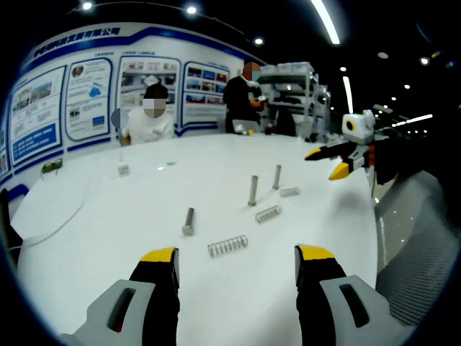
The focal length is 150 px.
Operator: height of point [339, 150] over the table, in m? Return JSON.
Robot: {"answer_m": 0.116}
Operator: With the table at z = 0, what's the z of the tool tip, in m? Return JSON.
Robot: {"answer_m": 0.060}
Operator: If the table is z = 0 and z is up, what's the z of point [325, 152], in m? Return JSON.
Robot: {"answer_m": 0.104}
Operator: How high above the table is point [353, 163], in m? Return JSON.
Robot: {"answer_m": 0.107}
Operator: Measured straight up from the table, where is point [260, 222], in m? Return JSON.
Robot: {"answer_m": 0.000}
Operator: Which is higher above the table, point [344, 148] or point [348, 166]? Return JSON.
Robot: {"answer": "point [344, 148]"}
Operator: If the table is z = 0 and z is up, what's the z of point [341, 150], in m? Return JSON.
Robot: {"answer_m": 0.117}
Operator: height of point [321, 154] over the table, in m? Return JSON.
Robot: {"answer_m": 0.098}
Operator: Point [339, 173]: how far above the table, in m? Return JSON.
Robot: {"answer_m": 0.083}
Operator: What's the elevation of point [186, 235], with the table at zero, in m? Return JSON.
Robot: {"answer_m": 0.000}
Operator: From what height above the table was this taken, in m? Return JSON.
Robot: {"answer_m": 0.157}
